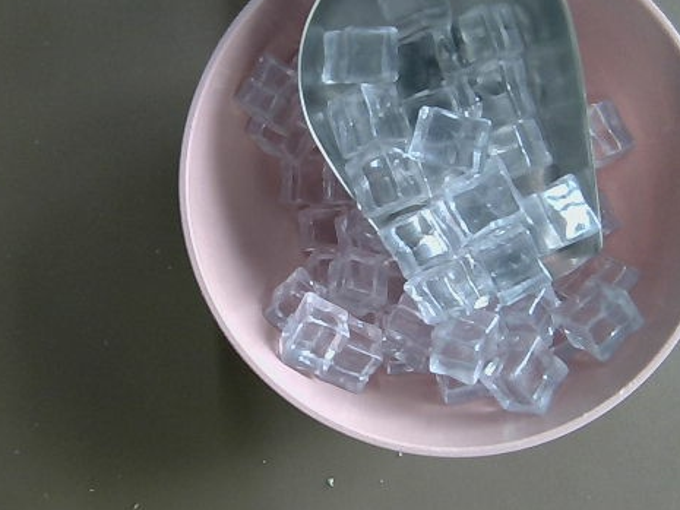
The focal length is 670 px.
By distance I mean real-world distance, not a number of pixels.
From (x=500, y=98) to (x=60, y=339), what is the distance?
23.9 centimetres

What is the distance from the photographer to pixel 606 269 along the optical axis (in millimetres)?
280

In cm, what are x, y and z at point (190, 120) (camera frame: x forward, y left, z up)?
(24.6, 5.5, 4.9)

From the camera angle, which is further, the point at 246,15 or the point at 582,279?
the point at 582,279

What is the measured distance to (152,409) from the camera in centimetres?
33.5

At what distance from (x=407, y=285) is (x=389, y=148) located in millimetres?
53

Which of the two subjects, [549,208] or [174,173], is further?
[174,173]

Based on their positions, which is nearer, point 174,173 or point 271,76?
point 271,76

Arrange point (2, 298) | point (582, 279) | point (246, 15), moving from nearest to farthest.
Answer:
1. point (246, 15)
2. point (582, 279)
3. point (2, 298)

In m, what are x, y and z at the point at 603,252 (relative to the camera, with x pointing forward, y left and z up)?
(0.306, -0.117, 0.001)

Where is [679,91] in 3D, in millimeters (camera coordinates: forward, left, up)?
(263, -128, 62)

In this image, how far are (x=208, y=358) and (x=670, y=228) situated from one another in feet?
0.712

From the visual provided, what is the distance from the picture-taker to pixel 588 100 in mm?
299

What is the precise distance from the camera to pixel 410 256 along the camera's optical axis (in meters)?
0.263

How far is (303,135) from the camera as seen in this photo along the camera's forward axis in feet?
0.949

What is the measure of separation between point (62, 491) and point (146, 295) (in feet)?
0.353

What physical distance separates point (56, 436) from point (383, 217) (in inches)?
8.05

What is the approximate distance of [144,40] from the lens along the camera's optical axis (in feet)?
1.135

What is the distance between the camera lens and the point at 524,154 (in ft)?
0.846

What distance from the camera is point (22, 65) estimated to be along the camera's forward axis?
0.343m

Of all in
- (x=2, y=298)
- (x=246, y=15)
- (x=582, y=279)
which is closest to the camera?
(x=246, y=15)

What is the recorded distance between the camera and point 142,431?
334 millimetres

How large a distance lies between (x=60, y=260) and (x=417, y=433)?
20.0cm
